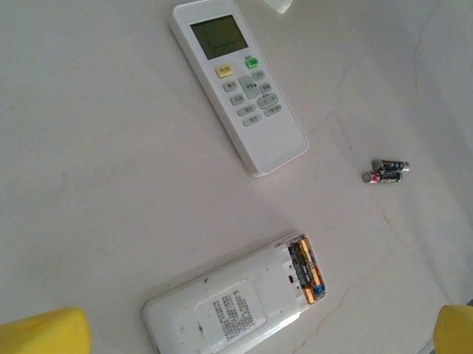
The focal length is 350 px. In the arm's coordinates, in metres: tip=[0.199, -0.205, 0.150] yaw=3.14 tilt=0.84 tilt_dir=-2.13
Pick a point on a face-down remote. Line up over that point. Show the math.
Face-down remote: at (224, 317)
Going straight down, the gripper lands at: (149, 300)
Offset right in the picture ≈ 0.044 m
Offset up in the picture ≈ -0.012 m
Picture right, in the arm's axes = (cos(yaw), sin(yaw)) = (cos(3.14), sin(3.14)) = (-1.000, 0.002)
Picture up, in the arm's axes = (-sin(yaw), cos(yaw)) = (-0.002, -1.000)
Move = offset right * picture right + offset up * picture up = 0.044 * (-1.000, 0.002) + (-0.012) * (-0.002, -1.000) = (-0.044, 0.012) m
Goal = tip + move = (0.199, -0.205) + (-0.044, 0.012) = (0.155, -0.193) m
Distance to move = sqrt((-0.044)^2 + 0.012^2) = 0.046 m
Lined up already (within 0.02 m)? 0.046 >= 0.02, so no
